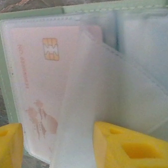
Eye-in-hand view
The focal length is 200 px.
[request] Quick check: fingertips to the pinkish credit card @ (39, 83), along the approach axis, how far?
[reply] Roughly 2.8cm.
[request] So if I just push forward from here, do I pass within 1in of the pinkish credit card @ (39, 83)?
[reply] Yes.
